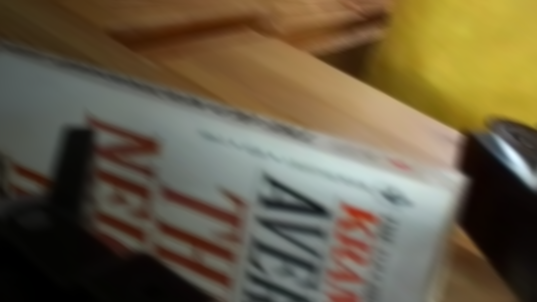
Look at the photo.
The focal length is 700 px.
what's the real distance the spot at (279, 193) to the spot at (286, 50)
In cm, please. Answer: 15.4
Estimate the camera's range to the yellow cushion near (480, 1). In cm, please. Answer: 39.4
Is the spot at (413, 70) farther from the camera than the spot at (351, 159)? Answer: Yep.
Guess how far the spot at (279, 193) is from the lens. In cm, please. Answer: 15.3
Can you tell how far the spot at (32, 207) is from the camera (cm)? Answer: 11.5
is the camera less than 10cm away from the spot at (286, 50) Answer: Nope.
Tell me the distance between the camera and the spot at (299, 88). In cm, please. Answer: 25.8
